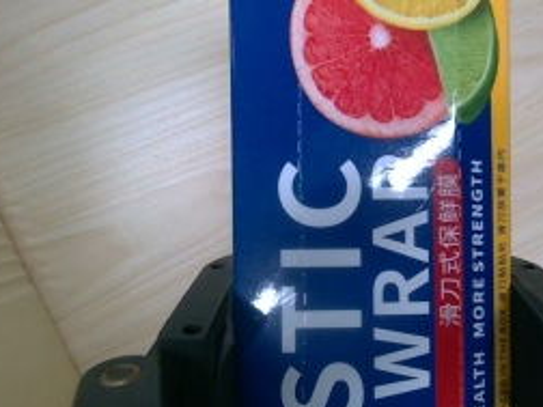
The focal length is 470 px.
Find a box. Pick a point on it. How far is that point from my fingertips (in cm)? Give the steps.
Where the fingertips would meet: pixel (361, 289), depth ~ 11.4 cm
Box: pixel (373, 173), depth ~ 8.2 cm
Forward = object depth - fingertip depth = 8.2 - 11.4 = -3.2 cm
Right of the fingertips ~ 0.0 cm
Down from the fingertips ~ -2.2 cm
Total distance = sqrt(forward**2 + right**2 + down**2) = sqrt((-3.2)**2 + 0.0**2 + (-2.2)**2) = 3.9 cm
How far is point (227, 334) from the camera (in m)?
0.08
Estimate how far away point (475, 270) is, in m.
0.08
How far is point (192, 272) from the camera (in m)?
0.28
